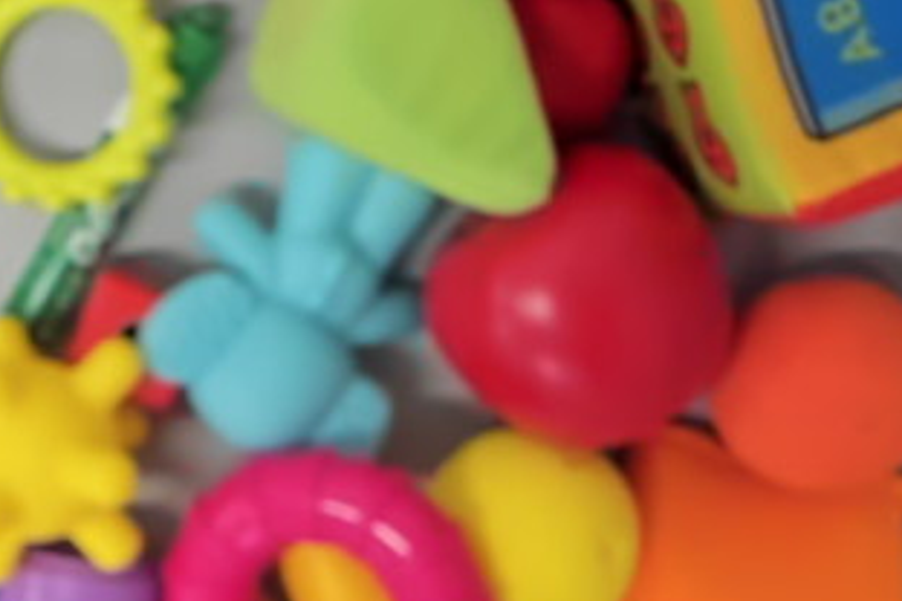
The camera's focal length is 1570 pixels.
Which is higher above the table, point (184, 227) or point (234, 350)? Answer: Point (234, 350)
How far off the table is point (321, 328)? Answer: 0.026 m
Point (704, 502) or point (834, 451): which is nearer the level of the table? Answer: Point (704, 502)
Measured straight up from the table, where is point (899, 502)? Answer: 0.018 m
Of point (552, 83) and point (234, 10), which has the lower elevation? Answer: Point (234, 10)
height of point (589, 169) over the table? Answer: 0.047 m
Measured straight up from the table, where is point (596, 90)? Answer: 0.033 m
